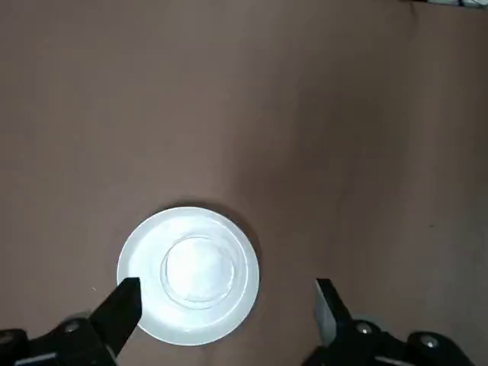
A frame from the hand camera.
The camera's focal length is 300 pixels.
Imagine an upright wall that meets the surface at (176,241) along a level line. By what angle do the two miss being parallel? About 86°.
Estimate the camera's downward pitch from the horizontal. About 88°.
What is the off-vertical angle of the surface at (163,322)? About 69°.
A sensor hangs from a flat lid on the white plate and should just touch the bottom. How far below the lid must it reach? About 1.1 cm.
